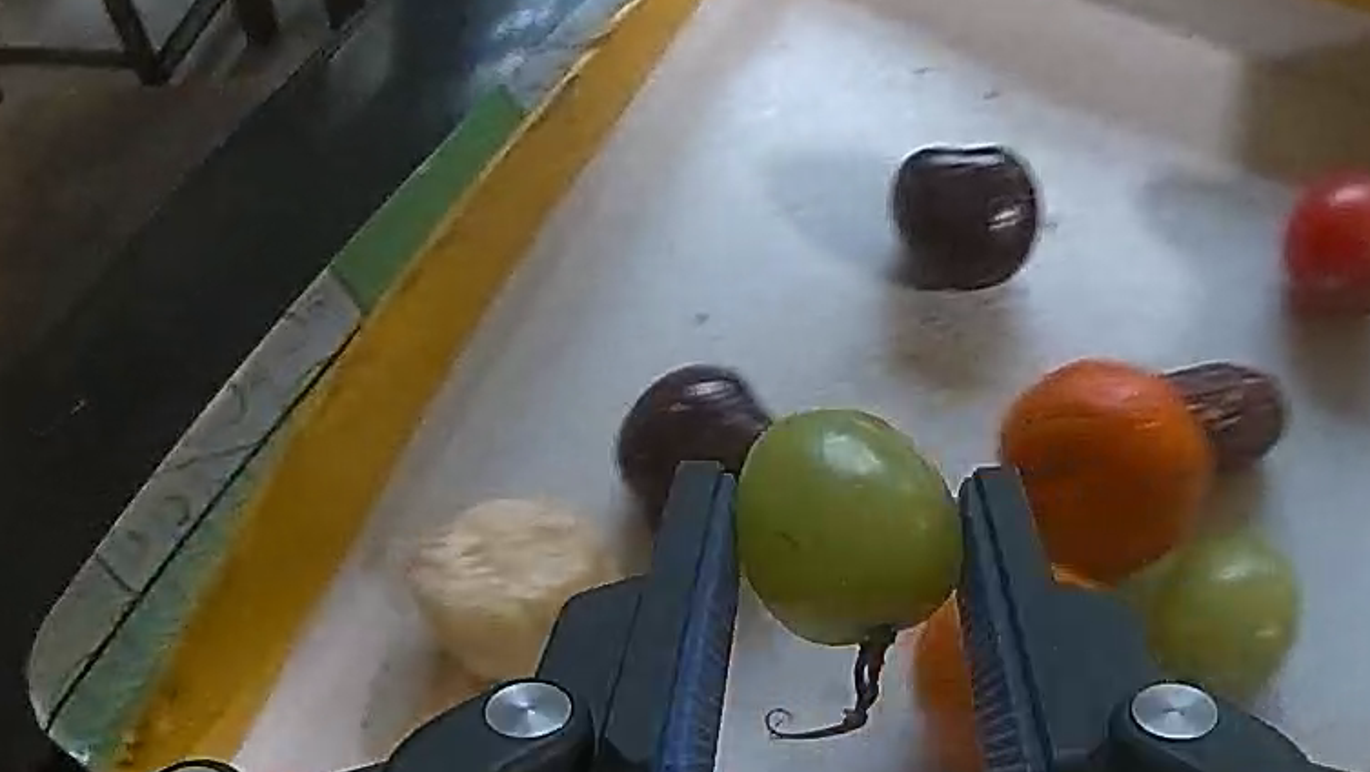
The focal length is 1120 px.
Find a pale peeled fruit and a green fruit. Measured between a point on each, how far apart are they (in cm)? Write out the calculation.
Pale peeled fruit: pixel (506, 563), depth ≈ 15.6 cm
Green fruit: pixel (839, 507), depth ≈ 11.3 cm
Offset in the image plane ≈ 5.3 cm
Depth offset = 15.6 - 11.3 = 4.3 cm
Straight-line distance = √(offset in the image plane² + depth offset²) = √(5.3² + 4.3²) = 6.8 cm
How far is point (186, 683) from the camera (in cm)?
12.6
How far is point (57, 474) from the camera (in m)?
0.180
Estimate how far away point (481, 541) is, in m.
0.158
